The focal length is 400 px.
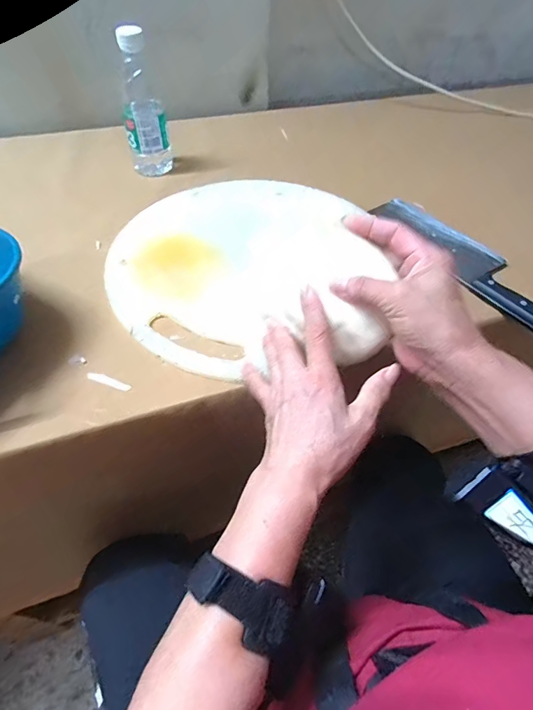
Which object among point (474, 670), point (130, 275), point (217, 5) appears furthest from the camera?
point (217, 5)

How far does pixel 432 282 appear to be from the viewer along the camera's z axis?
0.276m

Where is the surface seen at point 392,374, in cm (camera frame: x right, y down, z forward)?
(9.6, 1.5, 30.8)

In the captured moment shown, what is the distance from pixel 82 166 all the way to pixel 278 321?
49.1 centimetres

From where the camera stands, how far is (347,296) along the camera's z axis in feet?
1.001

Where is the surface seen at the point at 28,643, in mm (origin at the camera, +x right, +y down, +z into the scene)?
(-484, 587, 820)

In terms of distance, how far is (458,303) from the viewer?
278 millimetres

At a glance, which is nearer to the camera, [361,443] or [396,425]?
[361,443]

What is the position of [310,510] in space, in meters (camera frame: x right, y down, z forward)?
(0.029, 0.100, 0.260)

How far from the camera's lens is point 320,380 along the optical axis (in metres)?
0.289

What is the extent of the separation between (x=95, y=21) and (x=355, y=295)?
66.6cm

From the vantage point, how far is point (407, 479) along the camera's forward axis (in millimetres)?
624

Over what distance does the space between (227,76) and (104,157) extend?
296mm

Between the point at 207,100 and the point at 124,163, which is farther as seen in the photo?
the point at 207,100

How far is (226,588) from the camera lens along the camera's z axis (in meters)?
0.233

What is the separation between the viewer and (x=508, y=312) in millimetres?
442

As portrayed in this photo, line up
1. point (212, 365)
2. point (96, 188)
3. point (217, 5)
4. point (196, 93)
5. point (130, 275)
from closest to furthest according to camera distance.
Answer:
point (212, 365), point (130, 275), point (96, 188), point (217, 5), point (196, 93)

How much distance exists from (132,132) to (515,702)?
2.237 feet

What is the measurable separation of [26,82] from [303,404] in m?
0.856

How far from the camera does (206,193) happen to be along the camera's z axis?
0.569 meters

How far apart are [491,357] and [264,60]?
73.8 centimetres

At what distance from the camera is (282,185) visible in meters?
0.586
